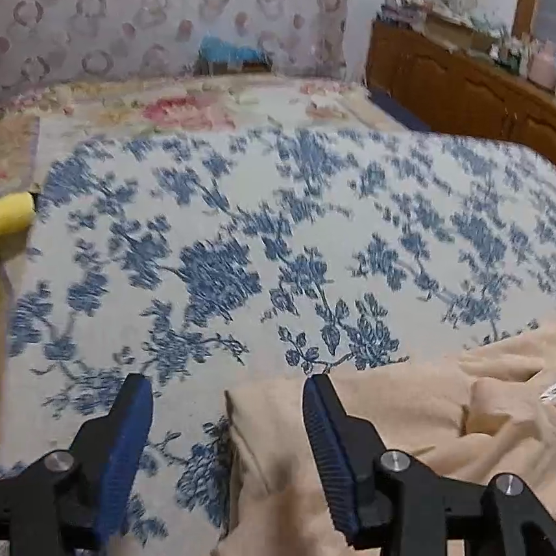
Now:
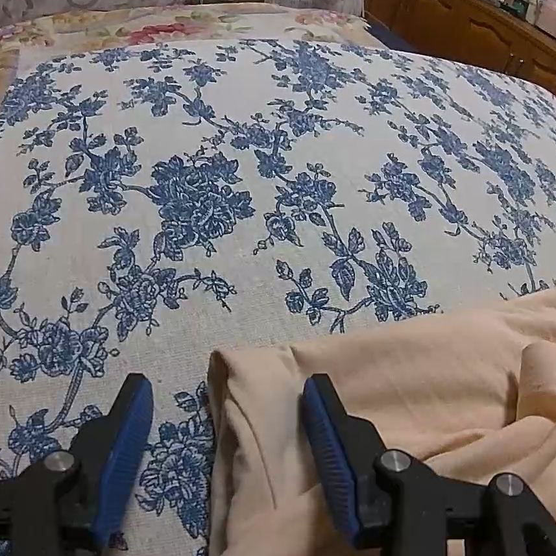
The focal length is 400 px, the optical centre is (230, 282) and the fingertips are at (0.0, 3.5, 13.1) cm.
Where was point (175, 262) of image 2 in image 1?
[201, 328]
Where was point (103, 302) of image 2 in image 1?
[146, 357]
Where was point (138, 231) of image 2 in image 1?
[171, 303]
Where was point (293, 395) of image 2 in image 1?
[283, 422]
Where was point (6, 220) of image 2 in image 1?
[62, 290]
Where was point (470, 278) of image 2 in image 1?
[436, 334]
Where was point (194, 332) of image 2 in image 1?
[218, 380]
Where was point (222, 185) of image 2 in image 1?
[236, 267]
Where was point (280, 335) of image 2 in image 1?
[281, 382]
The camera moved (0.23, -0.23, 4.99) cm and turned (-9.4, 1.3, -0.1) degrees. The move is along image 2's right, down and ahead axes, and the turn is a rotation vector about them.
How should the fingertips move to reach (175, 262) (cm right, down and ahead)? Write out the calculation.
Same point in image 1: (201, 328)
Lens distortion: small
With the camera's turn undone = (201, 328) rotated by (9.4, -1.3, 0.1) degrees = (192, 262)
Parallax in x = 192 − 175 = 17 px
Pixels from centre = 192 − 230 = -38 px
Depth = (focal length × move right − pixels from centre × move ahead) / parallax = (400 × 0.23 − (-38) × 4.99) / 17 = (92 − (-189.62)) / 17 = 281.62 / 17 = 16.6 cm
Right of the camera = (x − centre x) × depth / focal length = (175 − 230) × 16.6 / 400 = -2.3 cm
Down from the camera = (y − centre y) × depth / focal length = (262 − 282) × 16.6 / 400 = -0.8 cm
Offset = (right, down, depth) − fingertips = (-2.3, -0.8, 16.6) − (0.0, 3.5, 13.1) = (-2.3, -4.3, 3.5) cm
Between the fingers? no
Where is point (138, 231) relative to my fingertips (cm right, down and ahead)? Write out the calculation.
Same point in image 1: (171, 303)
Lens distortion: too large to triangulate
Depth ≈ 16.6 cm
Right of the camera = (x − centre x) × depth / focal length = (138 − 230) × 16.6 / 400 = -3.8 cm
Down from the camera = (y − centre y) × depth / focal length = (231 − 282) × 16.6 / 400 = -2.1 cm
Offset = (right, down, depth) − fingertips = (-3.8, -2.1, 16.6) − (0.0, 3.5, 13.1) = (-3.8, -5.6, 3.5) cm
Between the fingers? no
